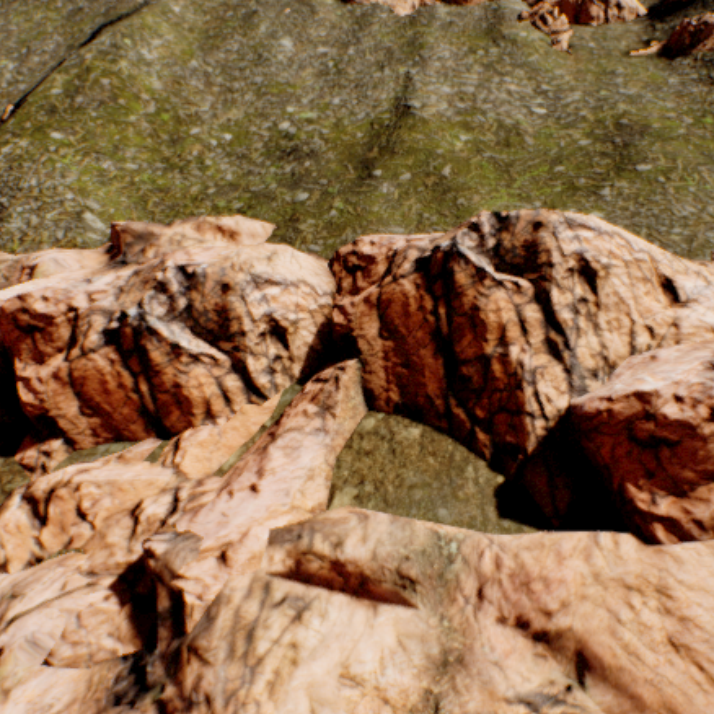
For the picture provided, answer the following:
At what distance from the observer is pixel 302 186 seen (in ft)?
149

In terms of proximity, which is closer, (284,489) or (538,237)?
(284,489)

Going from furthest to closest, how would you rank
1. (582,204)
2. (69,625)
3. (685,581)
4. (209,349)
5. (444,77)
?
(444,77) > (582,204) > (209,349) > (69,625) > (685,581)

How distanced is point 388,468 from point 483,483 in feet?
13.9

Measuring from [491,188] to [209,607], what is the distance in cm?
3391

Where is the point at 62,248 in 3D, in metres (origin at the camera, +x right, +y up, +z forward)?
(-21.47, 8.05, 41.78)

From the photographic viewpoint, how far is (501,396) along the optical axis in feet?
73.1

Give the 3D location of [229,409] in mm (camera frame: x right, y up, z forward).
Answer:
(-6298, -2696, 27509)

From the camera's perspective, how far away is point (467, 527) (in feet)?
66.2

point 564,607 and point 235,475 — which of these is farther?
point 235,475

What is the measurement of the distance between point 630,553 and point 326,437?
1345 cm

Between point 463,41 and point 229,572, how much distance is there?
61003 mm

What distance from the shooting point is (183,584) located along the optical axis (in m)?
18.6

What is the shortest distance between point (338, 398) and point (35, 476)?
15.5 metres

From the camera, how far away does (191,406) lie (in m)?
27.4

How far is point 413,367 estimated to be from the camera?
25218mm

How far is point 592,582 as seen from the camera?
1598cm

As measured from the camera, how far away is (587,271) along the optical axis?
77.0 feet

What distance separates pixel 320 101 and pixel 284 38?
15.7 m

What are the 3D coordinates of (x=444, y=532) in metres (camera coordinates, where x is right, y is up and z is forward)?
(3.33, -6.54, 19.19)

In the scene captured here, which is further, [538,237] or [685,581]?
[538,237]

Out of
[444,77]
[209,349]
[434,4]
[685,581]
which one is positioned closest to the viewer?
[685,581]

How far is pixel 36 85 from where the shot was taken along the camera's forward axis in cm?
6176
